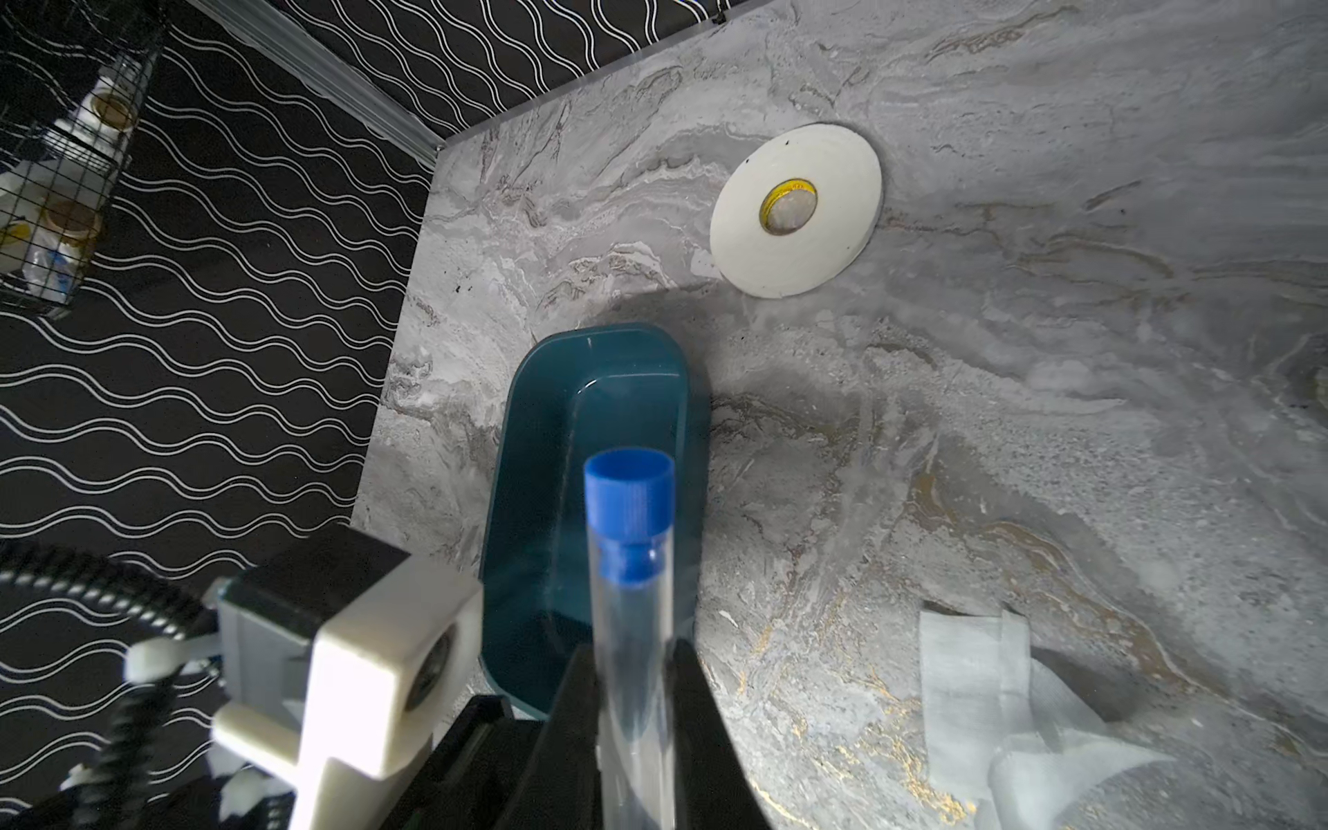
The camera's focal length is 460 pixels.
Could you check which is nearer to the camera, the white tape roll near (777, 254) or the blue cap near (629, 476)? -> the blue cap
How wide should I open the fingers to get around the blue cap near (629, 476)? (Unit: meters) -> 0.016 meters
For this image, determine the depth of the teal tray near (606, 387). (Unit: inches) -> 15.7 inches
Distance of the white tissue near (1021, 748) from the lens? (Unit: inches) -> 8.6 inches
